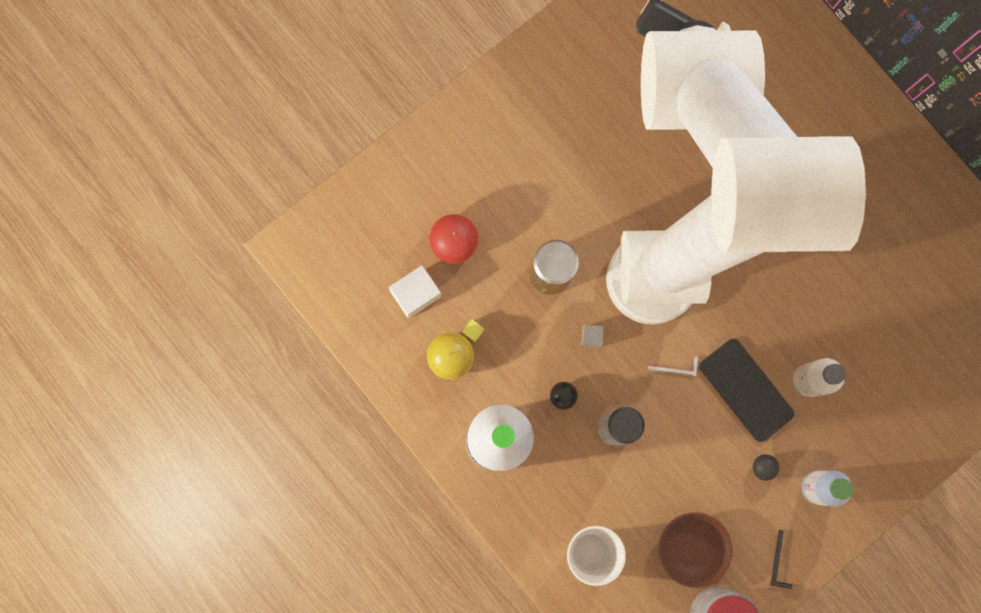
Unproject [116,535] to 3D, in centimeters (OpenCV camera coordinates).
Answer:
(-80.2, 49.1, 273.4)

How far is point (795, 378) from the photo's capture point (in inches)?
76.74

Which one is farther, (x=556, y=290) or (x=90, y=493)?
(x=90, y=493)

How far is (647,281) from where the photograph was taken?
1.807 m

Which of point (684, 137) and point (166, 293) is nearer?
point (684, 137)

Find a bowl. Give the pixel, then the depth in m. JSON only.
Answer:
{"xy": [695, 549], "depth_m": 1.924}

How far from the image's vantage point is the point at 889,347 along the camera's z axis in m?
1.977

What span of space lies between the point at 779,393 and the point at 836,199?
33.79 inches

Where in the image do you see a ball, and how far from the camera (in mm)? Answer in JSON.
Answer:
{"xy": [563, 395], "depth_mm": 1908}

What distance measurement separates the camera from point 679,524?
191.9cm

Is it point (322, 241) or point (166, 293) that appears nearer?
point (322, 241)

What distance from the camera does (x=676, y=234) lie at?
1536 mm

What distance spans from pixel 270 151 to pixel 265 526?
827 mm

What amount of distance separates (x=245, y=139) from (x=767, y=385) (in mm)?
1414

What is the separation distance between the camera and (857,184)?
113.9cm

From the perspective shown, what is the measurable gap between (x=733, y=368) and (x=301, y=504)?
1166 millimetres

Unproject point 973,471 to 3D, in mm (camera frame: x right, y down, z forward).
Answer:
(1066, 364, 2810)

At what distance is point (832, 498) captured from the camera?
184.3cm

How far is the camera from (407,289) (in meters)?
1.913
